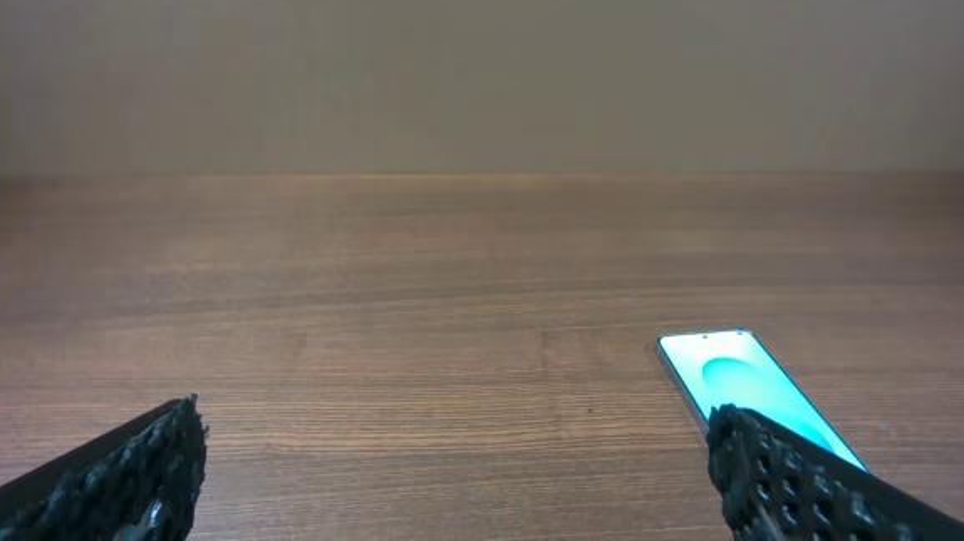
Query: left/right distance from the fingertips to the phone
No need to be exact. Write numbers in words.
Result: sixteen centimetres right
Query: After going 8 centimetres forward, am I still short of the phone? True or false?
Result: true
